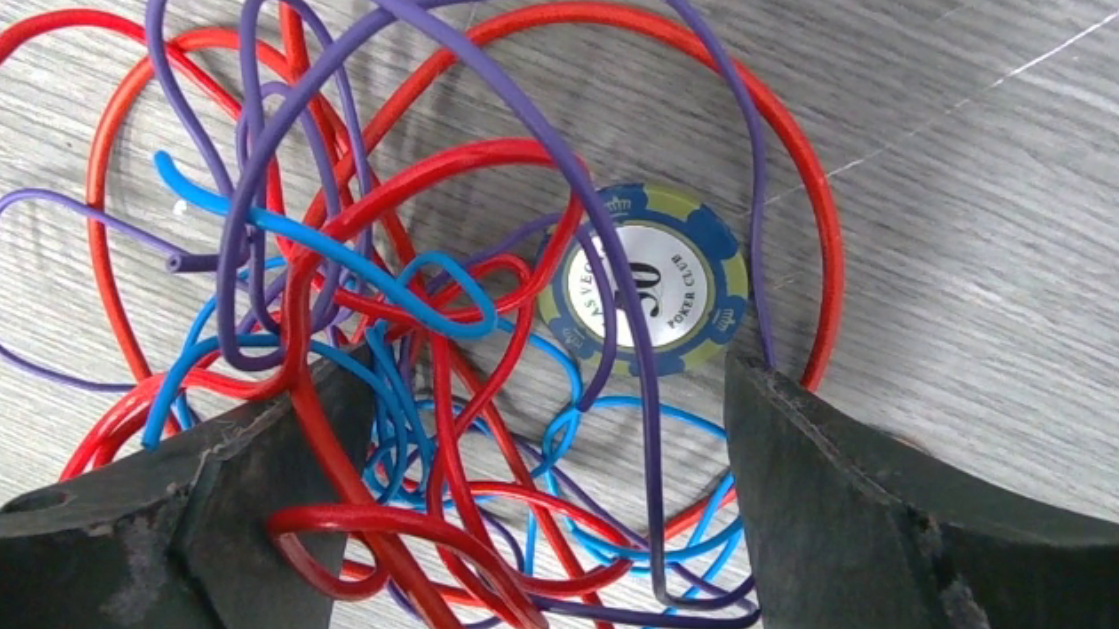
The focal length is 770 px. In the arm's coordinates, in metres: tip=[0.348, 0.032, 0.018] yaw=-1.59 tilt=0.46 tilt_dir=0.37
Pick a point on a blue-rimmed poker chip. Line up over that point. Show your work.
Blue-rimmed poker chip: at (681, 244)
Spot straight below the gripper: (552, 352)
Offset right in the picture ≈ 0.024 m
Offset up in the picture ≈ 0.026 m
Picture right, in the arm's axes = (cos(yaw), sin(yaw)) = (cos(-1.59), sin(-1.59)) = (-0.019, -1.000)
Picture up, in the arm's axes = (-sin(yaw), cos(yaw)) = (1.000, -0.019)
Move = offset right * picture right + offset up * picture up = 0.024 * (-0.019, -1.000) + 0.026 * (1.000, -0.019) = (0.026, -0.024) m
Goal = tip + move = (0.348, 0.032) + (0.026, -0.024) = (0.374, 0.008) m
Length of the move = sqrt(0.026^2 + (-0.024)^2) = 0.035 m
Already lined up (within 0.02 m)? 0.035 >= 0.02, so no
